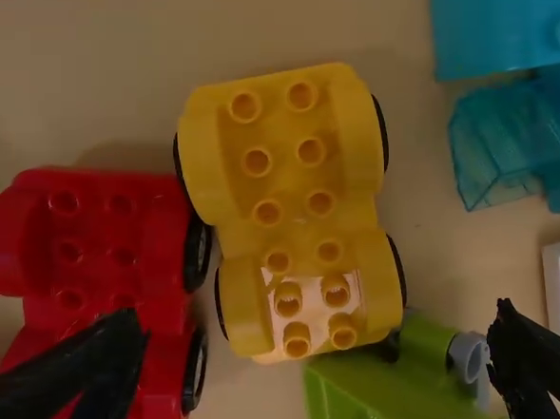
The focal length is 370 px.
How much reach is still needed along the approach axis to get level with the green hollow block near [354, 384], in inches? about 0.6 in
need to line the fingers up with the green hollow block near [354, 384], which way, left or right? right
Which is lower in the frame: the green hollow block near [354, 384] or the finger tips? the green hollow block near [354, 384]
